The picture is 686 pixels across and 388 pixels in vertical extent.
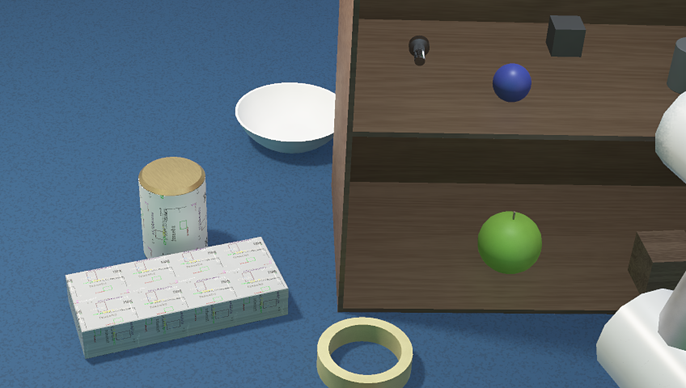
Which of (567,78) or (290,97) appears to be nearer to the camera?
(567,78)

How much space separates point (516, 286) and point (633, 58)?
11.32 inches

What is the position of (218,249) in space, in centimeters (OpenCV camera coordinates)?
(-13.9, 6.2, 129.3)

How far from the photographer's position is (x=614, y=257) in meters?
1.366

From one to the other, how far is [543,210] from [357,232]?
24.0 cm

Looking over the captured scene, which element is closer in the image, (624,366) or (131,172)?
(624,366)

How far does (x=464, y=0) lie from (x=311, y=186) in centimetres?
31.3

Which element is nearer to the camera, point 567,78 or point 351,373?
point 351,373

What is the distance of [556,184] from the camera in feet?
4.872

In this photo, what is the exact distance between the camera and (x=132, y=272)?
1.255 meters

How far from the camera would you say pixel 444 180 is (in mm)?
1475

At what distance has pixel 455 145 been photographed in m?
1.444

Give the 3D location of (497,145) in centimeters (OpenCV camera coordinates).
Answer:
(19.3, -6.1, 144.6)

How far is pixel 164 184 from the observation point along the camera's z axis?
4.160ft

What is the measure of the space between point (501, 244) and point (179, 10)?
79.6 centimetres

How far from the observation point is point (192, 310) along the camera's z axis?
1213mm

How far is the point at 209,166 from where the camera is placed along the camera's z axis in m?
1.497
